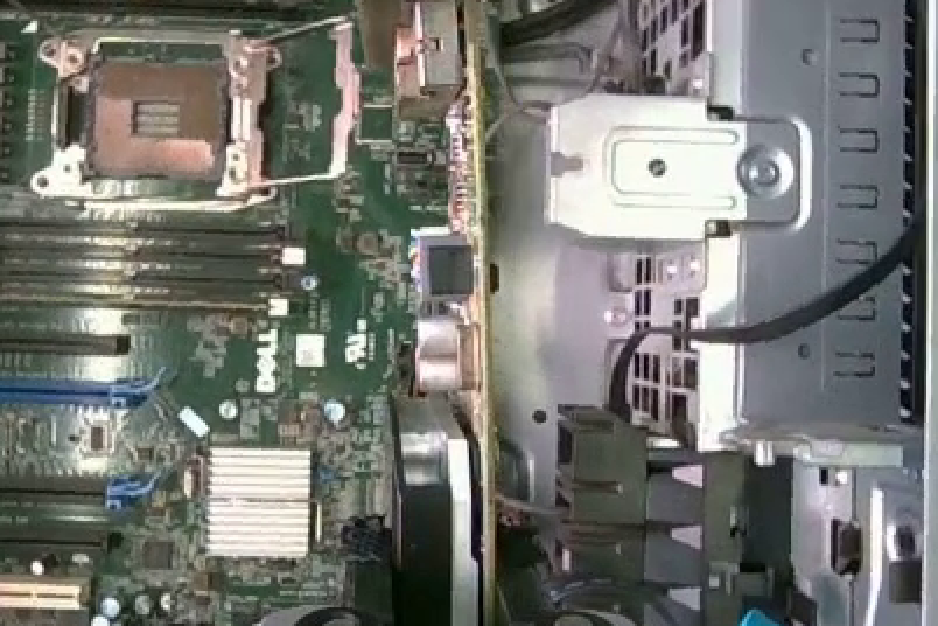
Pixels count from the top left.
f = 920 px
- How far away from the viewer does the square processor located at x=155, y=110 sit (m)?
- About 0.388 m from the camera.
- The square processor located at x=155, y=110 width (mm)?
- My estimate is 57 mm.
